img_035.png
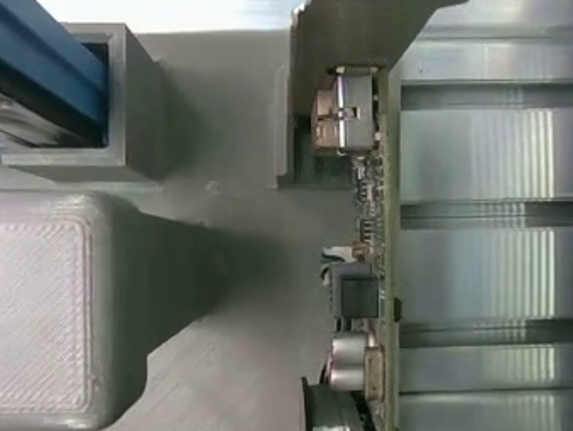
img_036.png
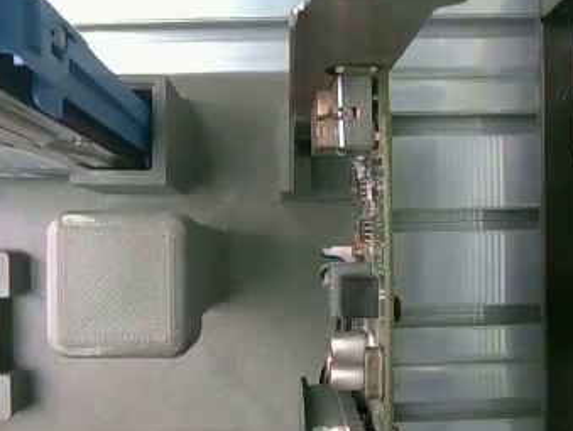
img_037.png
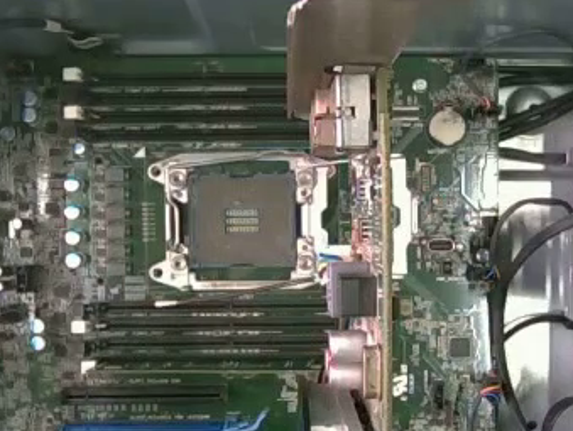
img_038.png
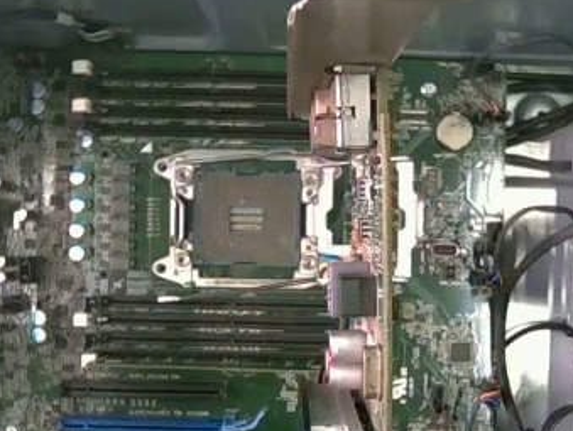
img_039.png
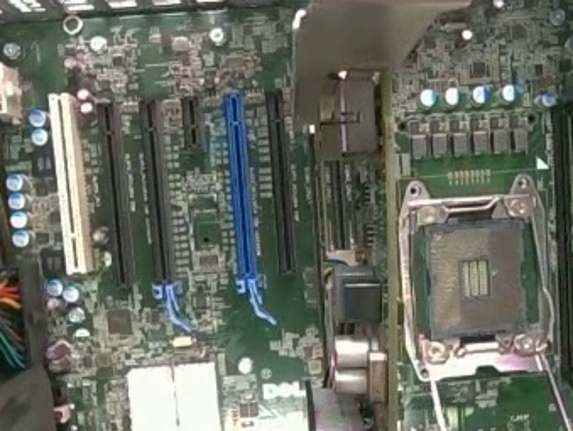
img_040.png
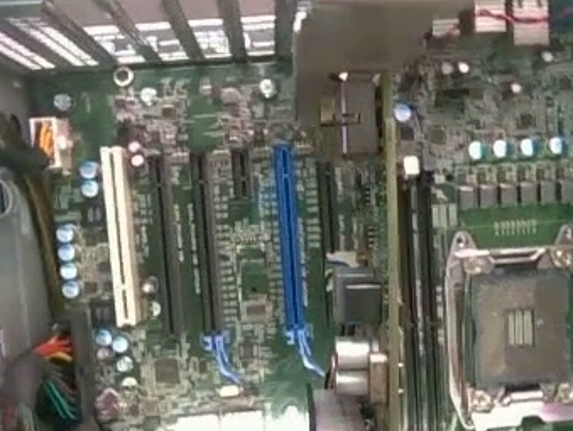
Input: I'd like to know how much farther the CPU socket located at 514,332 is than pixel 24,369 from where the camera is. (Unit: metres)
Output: 0.061 m
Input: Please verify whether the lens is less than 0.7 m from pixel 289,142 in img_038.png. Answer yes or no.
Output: yes
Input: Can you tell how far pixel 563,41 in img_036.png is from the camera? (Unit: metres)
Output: 0.256 m
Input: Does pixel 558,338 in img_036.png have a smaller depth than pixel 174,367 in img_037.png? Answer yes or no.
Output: yes
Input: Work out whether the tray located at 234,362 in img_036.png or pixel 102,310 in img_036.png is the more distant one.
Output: the tray located at 234,362 in img_036.png
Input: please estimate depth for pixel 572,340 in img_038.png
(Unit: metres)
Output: 0.376 m
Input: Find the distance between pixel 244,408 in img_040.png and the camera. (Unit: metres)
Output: 0.330 m
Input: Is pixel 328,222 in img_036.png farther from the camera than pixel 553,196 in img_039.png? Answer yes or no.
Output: no
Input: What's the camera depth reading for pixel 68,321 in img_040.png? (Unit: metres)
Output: 0.312 m
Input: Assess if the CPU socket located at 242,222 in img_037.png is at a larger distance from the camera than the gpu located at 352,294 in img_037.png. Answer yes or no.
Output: yes
